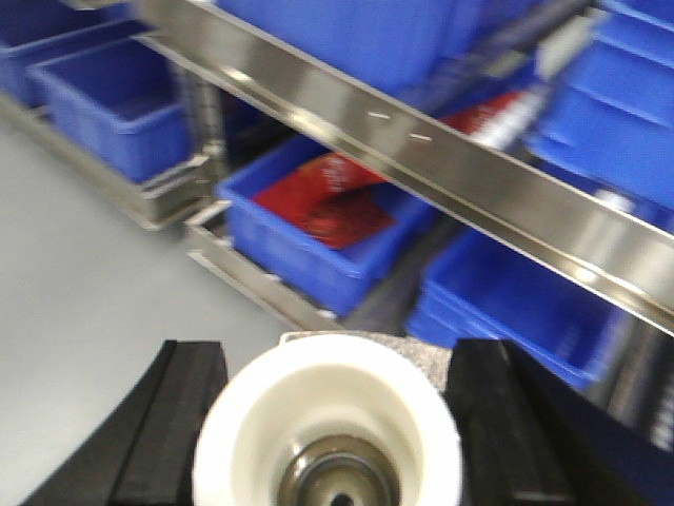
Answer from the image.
The estimated distance from the surface at <358, 42> to the surface at <333, 234> is 0.504 m.
Between the surface at <285, 186> and the surface at <358, 42>, the one that comes first in depth is the surface at <358, 42>.
The distance between the lens and the surface at <629, 246> is 0.514 m.
The surface at <333, 234> appears at a camera distance of 1.059 m.
The surface at <540, 172> appears at a camera distance of 0.547 m.
